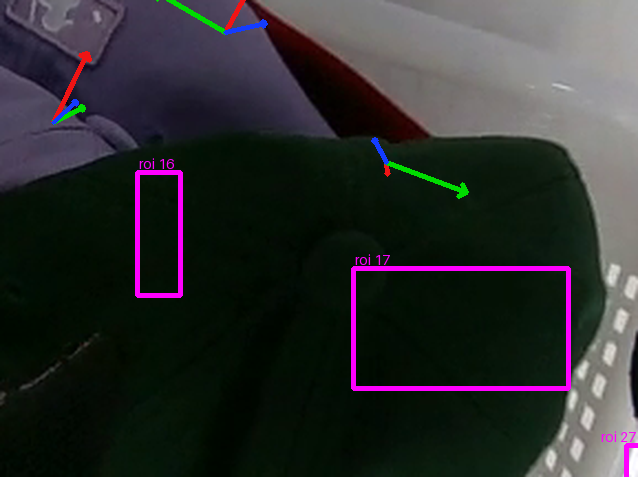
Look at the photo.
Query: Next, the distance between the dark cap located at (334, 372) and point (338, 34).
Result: 10.4 cm
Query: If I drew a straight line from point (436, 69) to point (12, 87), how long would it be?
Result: 10.7 cm
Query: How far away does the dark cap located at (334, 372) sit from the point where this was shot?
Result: 16.7 cm
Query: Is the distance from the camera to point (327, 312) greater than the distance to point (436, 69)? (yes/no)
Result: no
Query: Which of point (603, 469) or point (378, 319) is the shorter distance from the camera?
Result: point (378, 319)
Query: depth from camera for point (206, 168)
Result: 16.7 cm
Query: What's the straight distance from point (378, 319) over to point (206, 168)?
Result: 4.4 cm
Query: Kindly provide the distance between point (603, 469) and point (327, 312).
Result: 12.5 cm
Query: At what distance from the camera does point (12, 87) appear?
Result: 18.8 cm
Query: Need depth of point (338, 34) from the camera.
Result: 23.2 cm
